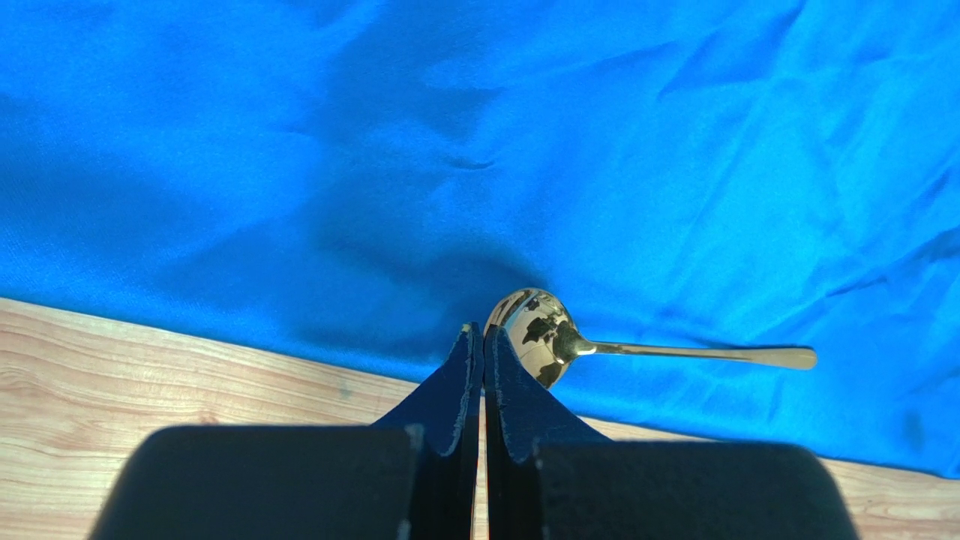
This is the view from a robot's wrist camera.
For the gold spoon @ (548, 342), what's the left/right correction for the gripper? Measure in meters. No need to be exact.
Approximately 0.02 metres to the right.
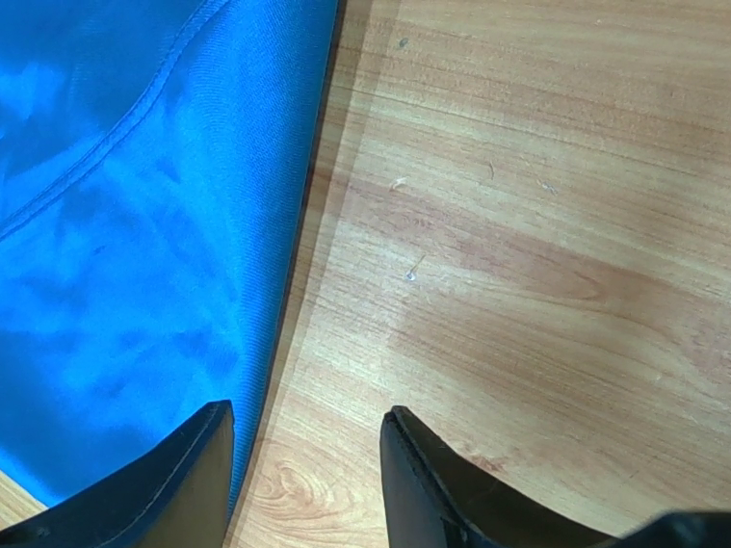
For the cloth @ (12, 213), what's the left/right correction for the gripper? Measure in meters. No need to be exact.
Approximately 0.13 metres to the left.
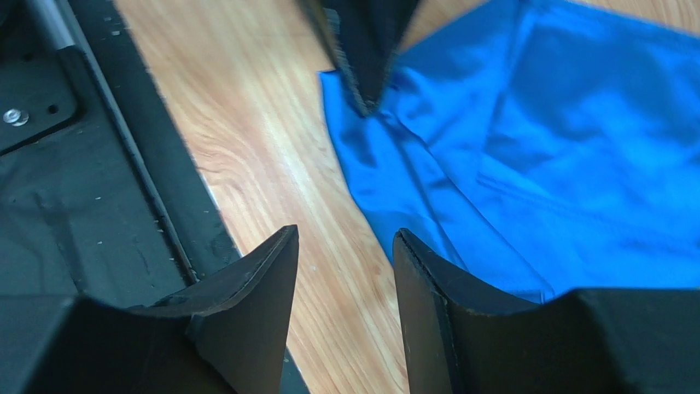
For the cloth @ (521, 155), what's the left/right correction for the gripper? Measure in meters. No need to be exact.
Approximately 0.12 metres to the right.
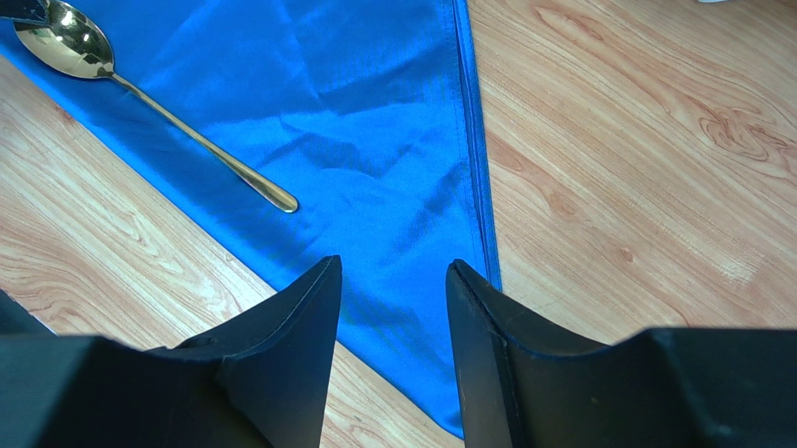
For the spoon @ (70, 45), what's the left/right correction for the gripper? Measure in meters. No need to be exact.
Approximately 0.20 metres to the left.
